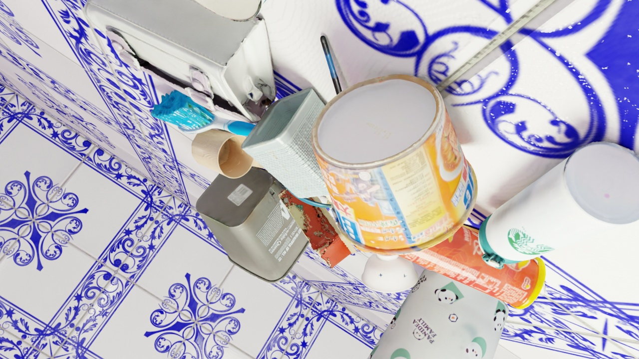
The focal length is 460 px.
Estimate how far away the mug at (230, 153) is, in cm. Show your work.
Opposite edges: (191, 147), (261, 167)
Physical span parallel to the image plane ≈ 14.5 cm
Span in pixels = √((261 - 191)² + (167 - 147)²) = 73 px
Distance from the camera = focal length · physical span / span in pixels = 460 · 14.5 / 73 = 91.4 cm
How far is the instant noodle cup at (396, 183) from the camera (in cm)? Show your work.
Opposite edges: (362, 81), (423, 248)
Physical span parallel to the image plane ≈ 17.0 cm
Span in pixels = √((423 - 362)² + (248 - 81)²) = 178 px
Distance from the camera = focal length · physical span / span in pixels = 460 · 17.0 / 178 = 43.9 cm
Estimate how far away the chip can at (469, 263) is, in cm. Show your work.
Opposite edges: (407, 253), (528, 306)
Physical span parallel to the image plane ≈ 16.9 cm
Span in pixels = √((528 - 407)² + (306 - 253)²) = 132 px
Distance from the camera = focal length · physical span / span in pixels = 460 · 16.9 / 132 = 58.9 cm
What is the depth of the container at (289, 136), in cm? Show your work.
Opposite edges: (307, 88), (307, 198)
Physical span parallel to the image plane ≈ 14.0 cm
Span in pixels = 198 - 88 = 110 px
Distance from the camera = focal length · physical span / span in pixels = 460 · 14.0 / 110 = 58.5 cm
